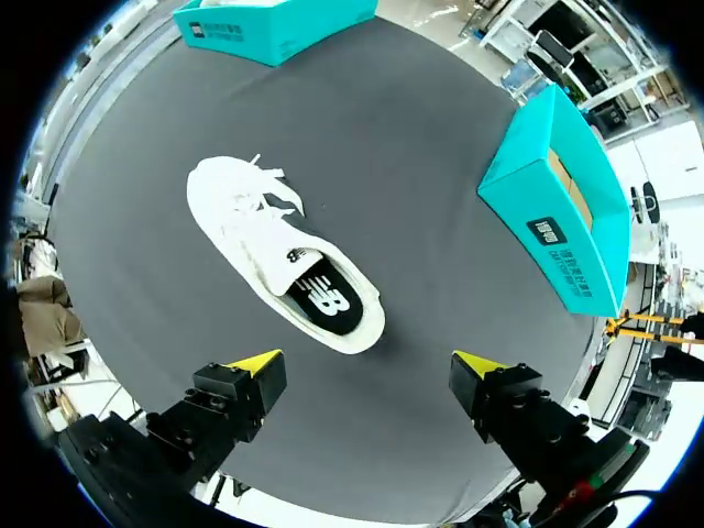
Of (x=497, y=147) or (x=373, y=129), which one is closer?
(x=373, y=129)

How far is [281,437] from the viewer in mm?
262

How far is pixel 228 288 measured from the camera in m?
0.252

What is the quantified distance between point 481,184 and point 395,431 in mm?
407

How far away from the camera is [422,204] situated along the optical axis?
11.76 inches

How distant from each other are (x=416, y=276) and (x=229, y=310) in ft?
0.809

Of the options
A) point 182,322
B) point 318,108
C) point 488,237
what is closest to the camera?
point 182,322

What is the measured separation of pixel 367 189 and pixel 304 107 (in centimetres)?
16.5

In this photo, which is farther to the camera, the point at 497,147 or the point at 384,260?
the point at 497,147

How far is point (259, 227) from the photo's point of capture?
185mm

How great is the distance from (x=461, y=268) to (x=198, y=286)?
1.186ft

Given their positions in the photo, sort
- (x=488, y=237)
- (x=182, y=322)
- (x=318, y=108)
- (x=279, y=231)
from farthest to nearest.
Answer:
(x=488, y=237) → (x=318, y=108) → (x=182, y=322) → (x=279, y=231)

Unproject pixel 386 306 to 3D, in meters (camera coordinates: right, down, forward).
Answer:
(0.022, 0.045, 0.289)

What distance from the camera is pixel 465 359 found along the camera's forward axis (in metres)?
0.100

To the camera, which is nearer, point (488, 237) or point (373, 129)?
point (373, 129)

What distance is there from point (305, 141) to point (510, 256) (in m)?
0.358

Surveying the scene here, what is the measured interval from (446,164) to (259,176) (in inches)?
10.13

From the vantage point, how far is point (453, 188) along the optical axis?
0.308 m

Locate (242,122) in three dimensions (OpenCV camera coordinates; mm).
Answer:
(-186, -217, 250)

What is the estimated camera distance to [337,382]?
278 mm

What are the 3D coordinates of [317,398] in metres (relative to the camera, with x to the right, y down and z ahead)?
(-0.070, 0.173, 0.273)

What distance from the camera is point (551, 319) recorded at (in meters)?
0.355

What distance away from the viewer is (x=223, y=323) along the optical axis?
0.821ft
